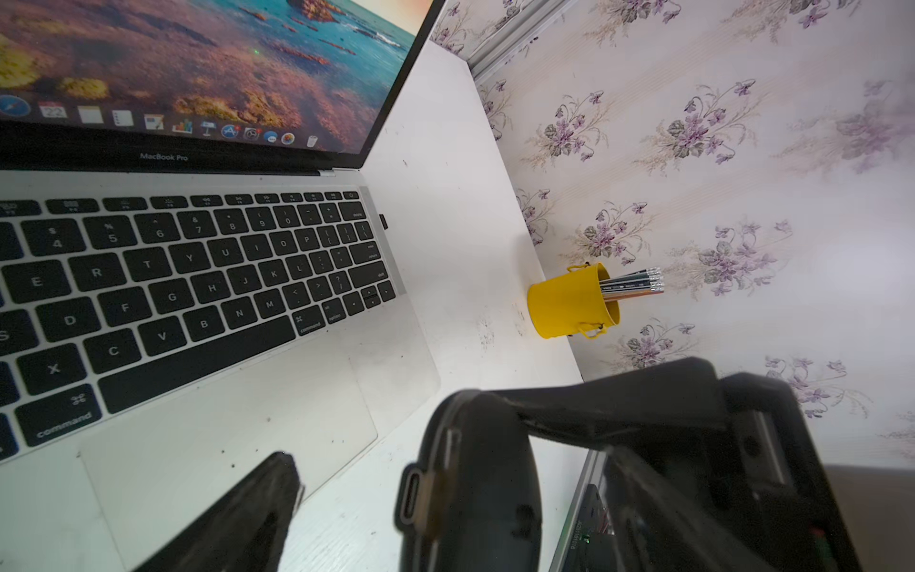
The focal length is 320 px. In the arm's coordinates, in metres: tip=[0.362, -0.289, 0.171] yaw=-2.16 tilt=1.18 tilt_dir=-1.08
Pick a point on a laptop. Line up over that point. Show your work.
Laptop: at (211, 334)
Going straight down, the gripper lands at: (251, 463)
Error right in the image ≈ -0.039 m
Error up in the image ≈ 0.063 m
Image right, in the arm's axes = (cos(yaw), sin(yaw)) = (cos(-2.16), sin(-2.16)) = (-0.556, -0.831)
Image up, in the arm's axes = (-sin(yaw), cos(yaw)) = (0.831, -0.556)
Move = error right · image right + error up · image up = -0.039 · (-0.556, -0.831) + 0.063 · (0.831, -0.556) = (0.074, -0.003) m
New position = tip + move = (0.362, -0.289) + (0.074, -0.003) = (0.436, -0.292) m
Length of the move = √(0.074² + (-0.003)²) = 0.074 m
Lined up already (within 0.02 m)? 0.074 ≥ 0.02, so no
